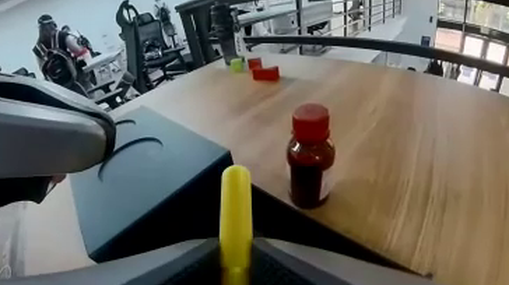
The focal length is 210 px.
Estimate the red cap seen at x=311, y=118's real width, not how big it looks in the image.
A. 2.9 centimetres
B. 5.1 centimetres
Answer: A
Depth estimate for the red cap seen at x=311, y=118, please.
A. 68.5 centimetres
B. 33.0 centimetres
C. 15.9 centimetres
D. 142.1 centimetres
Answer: C
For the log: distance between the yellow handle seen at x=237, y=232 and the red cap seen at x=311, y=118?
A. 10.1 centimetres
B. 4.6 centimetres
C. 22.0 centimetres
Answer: A
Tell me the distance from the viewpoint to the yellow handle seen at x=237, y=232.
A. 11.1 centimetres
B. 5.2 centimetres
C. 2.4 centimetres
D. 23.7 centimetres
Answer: A
